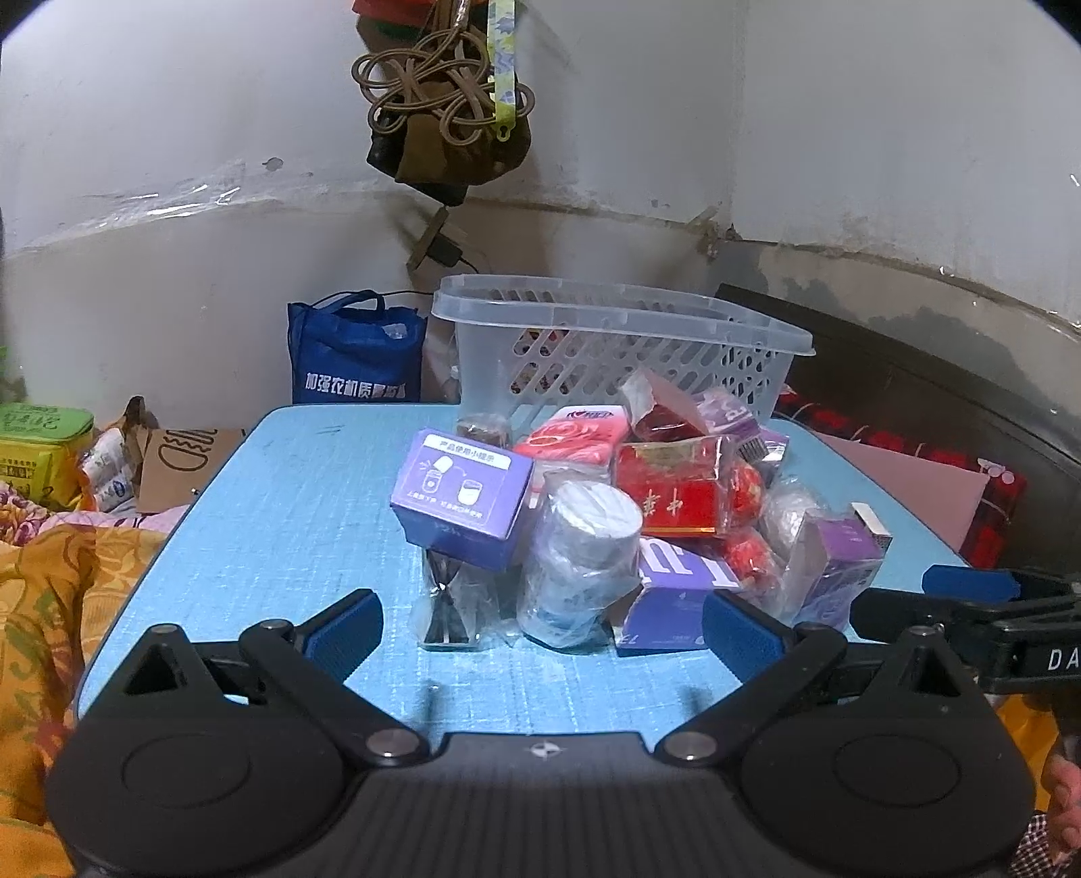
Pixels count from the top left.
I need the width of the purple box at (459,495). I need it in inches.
The purple box at (459,495): about 2.1 in.
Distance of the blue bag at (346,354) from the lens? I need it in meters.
Estimated at 0.837 m.
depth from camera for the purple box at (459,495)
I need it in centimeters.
About 19.7 cm from the camera.
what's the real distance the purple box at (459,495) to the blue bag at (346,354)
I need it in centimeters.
It comes to 74.9 cm.
